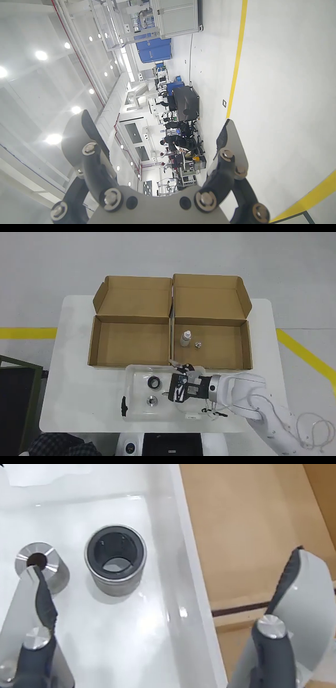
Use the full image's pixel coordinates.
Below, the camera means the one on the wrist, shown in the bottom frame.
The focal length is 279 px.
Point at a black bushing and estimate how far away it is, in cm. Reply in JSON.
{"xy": [115, 554], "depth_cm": 26.8}
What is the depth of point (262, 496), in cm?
34.9
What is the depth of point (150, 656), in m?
0.279
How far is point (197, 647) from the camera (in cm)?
21.9
